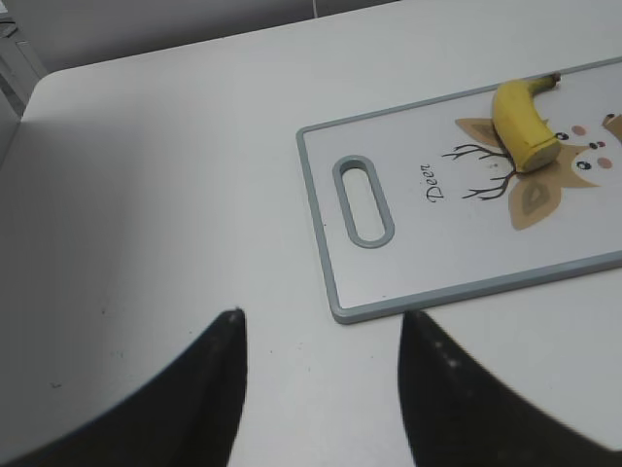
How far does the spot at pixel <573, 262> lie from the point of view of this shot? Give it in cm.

Roughly 36.4cm from the viewpoint.

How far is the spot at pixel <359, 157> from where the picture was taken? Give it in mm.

457mm or so.

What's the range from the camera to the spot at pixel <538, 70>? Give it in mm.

511mm from the camera.

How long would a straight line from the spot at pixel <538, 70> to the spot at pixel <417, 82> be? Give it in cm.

Around 12.6cm, point to point.

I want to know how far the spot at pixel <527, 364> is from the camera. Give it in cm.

Roughly 32.7cm from the viewpoint.

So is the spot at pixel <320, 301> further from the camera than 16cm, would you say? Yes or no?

yes

